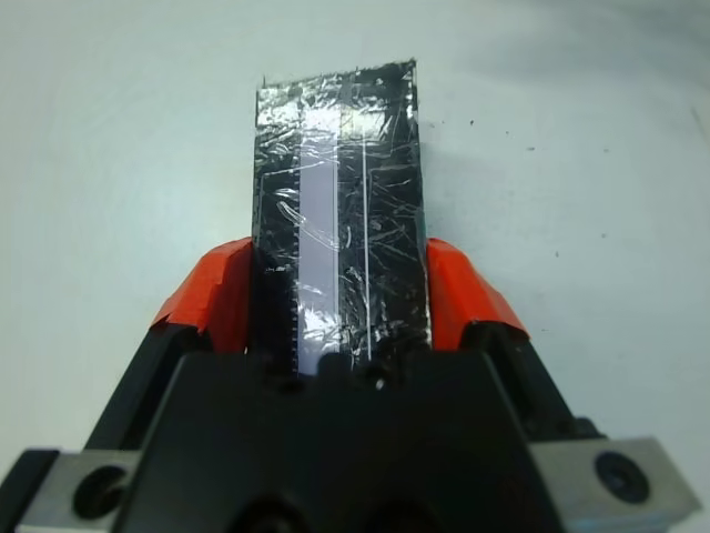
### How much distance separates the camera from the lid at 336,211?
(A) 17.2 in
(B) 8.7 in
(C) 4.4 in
(C) 4.4 in

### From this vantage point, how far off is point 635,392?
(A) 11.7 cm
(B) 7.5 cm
(A) 11.7 cm

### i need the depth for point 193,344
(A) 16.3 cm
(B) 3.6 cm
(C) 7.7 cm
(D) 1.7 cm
(C) 7.7 cm

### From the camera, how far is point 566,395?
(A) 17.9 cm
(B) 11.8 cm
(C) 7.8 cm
(B) 11.8 cm

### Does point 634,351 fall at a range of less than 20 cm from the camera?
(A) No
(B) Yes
(B) Yes

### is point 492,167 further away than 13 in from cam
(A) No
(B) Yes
(A) No

